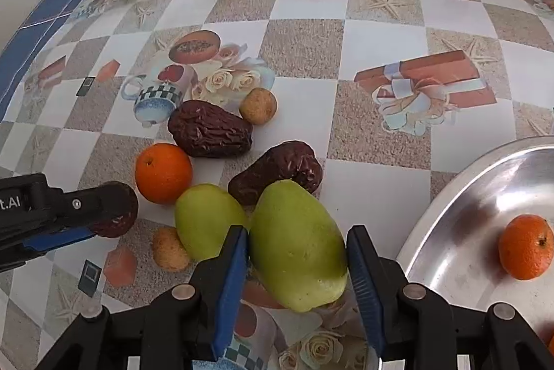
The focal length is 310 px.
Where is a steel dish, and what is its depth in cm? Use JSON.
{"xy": [548, 161], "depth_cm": 14.1}
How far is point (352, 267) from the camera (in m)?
0.106
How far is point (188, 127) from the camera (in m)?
0.185
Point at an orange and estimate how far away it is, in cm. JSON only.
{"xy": [164, 172], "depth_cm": 17.2}
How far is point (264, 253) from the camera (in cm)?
11.2
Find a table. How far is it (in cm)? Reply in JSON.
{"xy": [387, 50], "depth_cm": 21.7}
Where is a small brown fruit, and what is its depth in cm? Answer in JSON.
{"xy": [258, 106], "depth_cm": 19.4}
